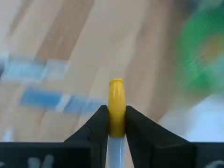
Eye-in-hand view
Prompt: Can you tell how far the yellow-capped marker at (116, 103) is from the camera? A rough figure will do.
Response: 10 cm

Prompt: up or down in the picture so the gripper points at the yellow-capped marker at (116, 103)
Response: up

